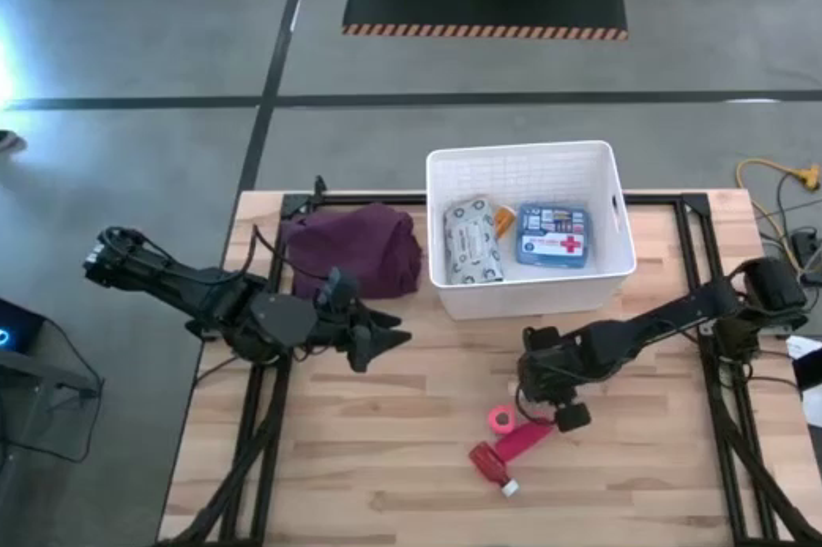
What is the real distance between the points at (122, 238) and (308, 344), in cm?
29.4
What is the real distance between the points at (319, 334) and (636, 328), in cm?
44.6
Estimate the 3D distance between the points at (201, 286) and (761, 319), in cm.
73.7
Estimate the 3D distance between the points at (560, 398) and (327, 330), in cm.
43.2
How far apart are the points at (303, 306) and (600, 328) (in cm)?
42.1
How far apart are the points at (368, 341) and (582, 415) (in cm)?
42.8
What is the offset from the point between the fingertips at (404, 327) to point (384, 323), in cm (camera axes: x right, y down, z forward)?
-3.4, -0.3, 1.2
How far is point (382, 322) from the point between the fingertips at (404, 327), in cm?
3.8
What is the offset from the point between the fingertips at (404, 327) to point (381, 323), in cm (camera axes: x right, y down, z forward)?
-3.8, -0.4, 1.1
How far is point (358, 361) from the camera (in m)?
0.648
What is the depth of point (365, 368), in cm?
65.4
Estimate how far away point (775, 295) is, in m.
0.668
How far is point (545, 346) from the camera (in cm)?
91.5
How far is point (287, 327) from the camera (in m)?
0.595
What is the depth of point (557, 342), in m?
0.925
